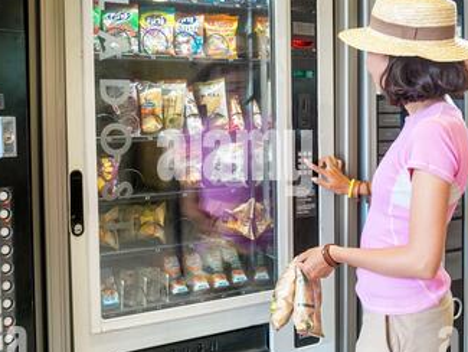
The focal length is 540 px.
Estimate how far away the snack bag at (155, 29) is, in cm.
178.7
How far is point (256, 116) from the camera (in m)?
1.916
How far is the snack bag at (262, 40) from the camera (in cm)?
186.6
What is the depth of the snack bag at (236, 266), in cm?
195.7
